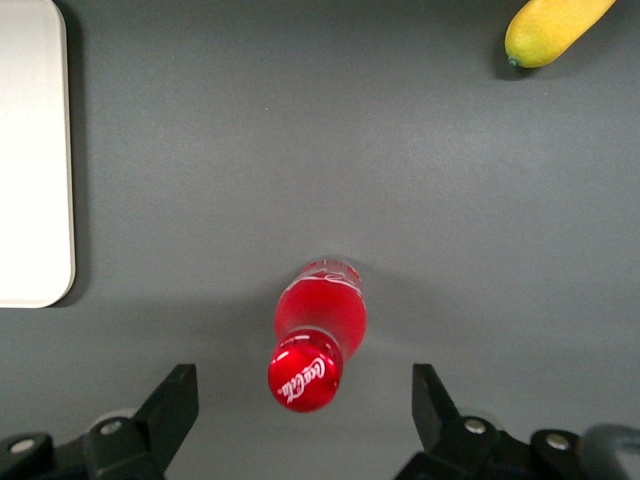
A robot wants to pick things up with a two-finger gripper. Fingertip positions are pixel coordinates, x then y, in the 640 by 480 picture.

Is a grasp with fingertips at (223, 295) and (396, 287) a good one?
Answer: No

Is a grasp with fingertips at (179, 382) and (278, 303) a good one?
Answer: No

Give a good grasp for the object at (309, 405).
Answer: [[254, 335], [367, 361]]

